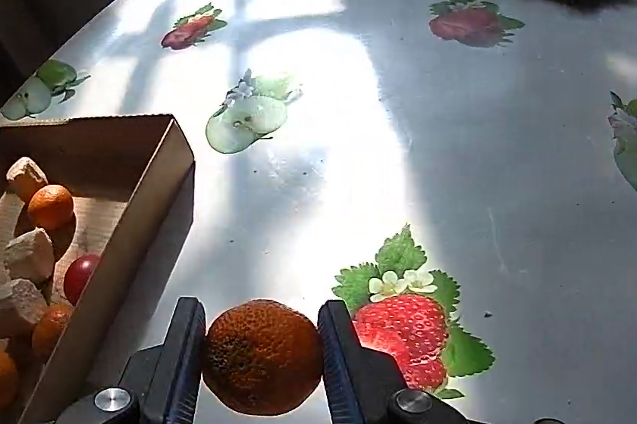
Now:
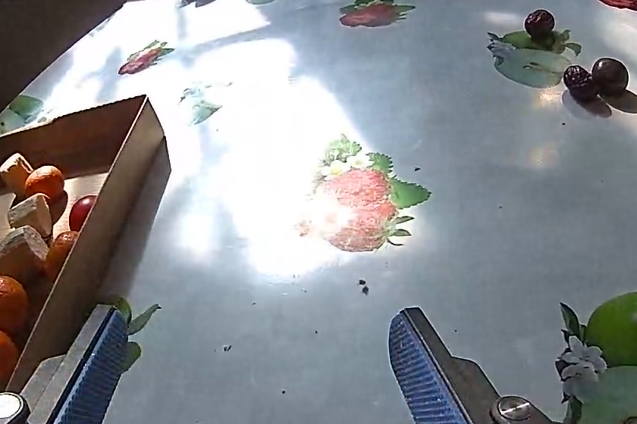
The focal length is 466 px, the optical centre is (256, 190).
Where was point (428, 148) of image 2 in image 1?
[507, 279]
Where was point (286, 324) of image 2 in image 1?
out of view
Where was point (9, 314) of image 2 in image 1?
out of view
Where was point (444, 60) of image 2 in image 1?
[552, 126]
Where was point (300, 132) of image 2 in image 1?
[355, 207]
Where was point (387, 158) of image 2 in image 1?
[455, 286]
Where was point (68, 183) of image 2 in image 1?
[79, 204]
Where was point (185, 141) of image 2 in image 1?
[215, 181]
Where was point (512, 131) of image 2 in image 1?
[615, 277]
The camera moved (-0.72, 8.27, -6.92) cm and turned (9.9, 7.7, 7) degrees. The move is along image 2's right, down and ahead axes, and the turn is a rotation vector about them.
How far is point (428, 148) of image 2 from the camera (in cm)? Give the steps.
In image 1: (507, 279)
Lens distortion: too large to triangulate
Depth ≈ 25.3 cm
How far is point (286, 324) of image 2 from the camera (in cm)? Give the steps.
In image 1: out of view, so can't triangulate
Depth ≈ 20.0 cm
